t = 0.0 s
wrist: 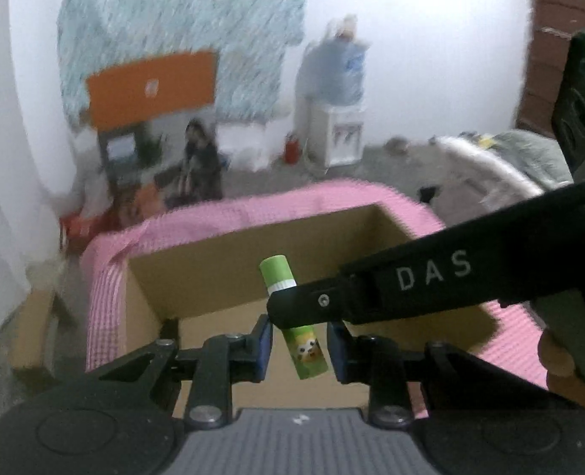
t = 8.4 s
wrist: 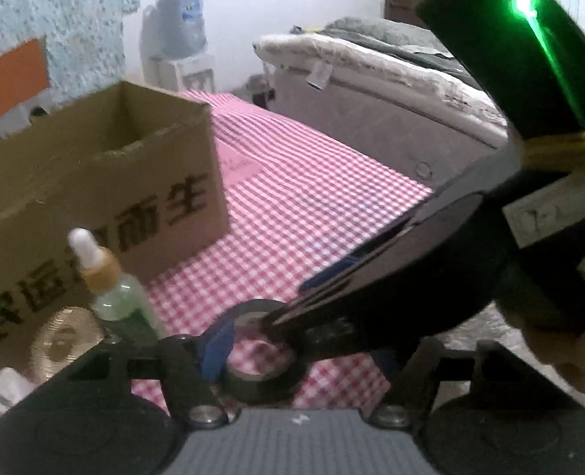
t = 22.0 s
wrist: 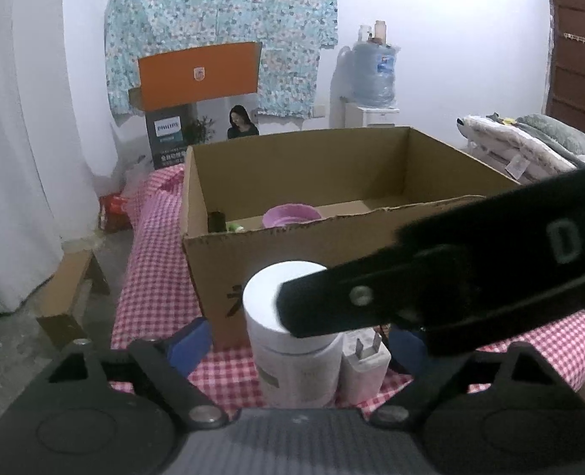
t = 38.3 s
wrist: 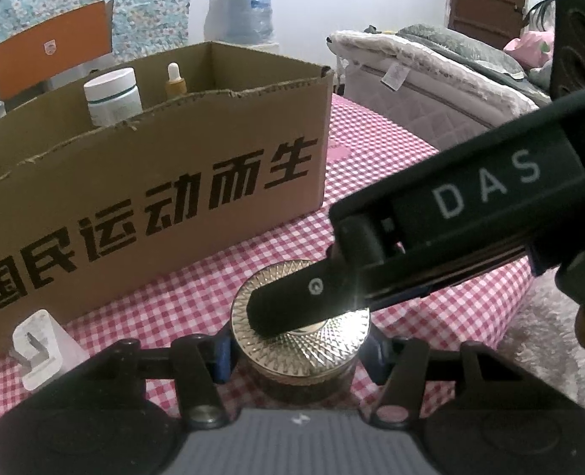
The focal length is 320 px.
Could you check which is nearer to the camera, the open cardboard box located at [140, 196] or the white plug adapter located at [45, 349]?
The white plug adapter.
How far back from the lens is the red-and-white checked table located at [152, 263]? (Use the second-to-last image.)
13.7 inches.
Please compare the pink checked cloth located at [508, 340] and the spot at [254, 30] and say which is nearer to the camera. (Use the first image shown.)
The pink checked cloth located at [508, 340].
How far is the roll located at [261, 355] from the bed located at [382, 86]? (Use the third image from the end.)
21.7 inches.
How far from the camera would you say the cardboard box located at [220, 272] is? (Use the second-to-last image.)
8.3 inches.
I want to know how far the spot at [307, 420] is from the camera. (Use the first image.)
2.3 inches.
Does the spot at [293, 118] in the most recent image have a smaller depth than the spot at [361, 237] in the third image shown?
Yes.
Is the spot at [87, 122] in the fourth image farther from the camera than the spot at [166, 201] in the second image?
Yes.
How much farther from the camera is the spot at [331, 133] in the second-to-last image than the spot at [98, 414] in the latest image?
14.0 inches.
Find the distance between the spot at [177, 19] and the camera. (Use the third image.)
54.7 inches.
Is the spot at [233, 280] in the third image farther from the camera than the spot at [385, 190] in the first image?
No.
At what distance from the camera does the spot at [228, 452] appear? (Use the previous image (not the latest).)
1.9 inches.
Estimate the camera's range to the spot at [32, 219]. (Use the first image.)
42.3 inches.
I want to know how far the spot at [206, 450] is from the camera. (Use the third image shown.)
1.9 inches.
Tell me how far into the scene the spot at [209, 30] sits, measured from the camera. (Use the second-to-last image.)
58.1 inches.
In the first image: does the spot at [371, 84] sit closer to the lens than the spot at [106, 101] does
No.
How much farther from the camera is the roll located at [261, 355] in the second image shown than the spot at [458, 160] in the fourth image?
5.5 inches.
